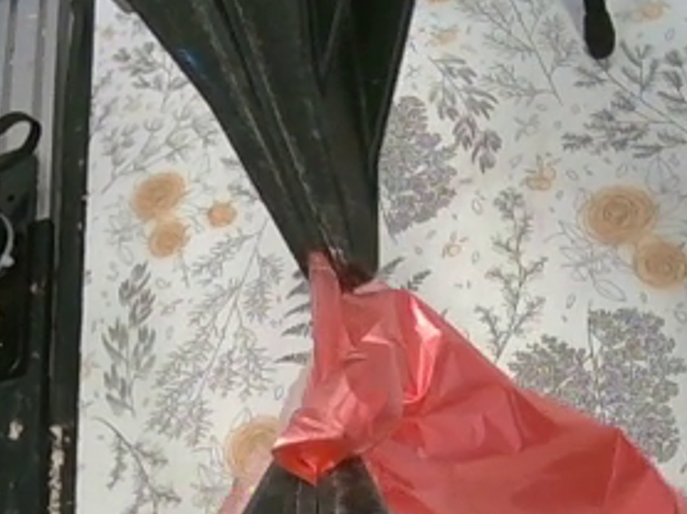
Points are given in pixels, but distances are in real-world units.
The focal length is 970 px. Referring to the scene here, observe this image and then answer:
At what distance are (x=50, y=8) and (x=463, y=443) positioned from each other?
0.74 metres

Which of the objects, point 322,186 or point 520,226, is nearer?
point 322,186

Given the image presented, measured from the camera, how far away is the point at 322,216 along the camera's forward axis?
17.7cm

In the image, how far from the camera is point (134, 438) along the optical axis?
0.56 m

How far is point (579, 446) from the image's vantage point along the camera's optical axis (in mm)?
232

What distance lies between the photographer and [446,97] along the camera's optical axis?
0.64 metres

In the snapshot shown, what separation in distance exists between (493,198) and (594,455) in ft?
1.16

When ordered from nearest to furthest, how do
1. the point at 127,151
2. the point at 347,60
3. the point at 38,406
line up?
the point at 347,60 → the point at 38,406 → the point at 127,151

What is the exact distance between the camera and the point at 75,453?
56.6 centimetres

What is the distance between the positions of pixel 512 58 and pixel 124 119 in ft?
0.93

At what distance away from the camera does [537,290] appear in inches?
21.05

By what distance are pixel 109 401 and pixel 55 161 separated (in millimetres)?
226

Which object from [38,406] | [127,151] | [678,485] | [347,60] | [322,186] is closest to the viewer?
[322,186]

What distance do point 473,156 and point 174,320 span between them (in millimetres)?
209

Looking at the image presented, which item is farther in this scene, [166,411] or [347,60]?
[166,411]

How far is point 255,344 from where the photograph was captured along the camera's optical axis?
0.57 m

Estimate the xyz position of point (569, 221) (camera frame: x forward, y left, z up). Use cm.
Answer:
(55.4, -12.8, 2.0)

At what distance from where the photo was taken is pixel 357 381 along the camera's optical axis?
161 millimetres

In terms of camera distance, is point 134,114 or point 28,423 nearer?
point 28,423

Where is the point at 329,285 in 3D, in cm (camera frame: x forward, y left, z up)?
(17.9, 0.3, -0.5)

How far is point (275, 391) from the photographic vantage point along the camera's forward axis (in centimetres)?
54.7

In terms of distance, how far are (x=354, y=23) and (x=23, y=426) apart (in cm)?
46.3

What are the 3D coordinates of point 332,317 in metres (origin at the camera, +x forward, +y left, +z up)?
(0.174, 0.002, -0.011)
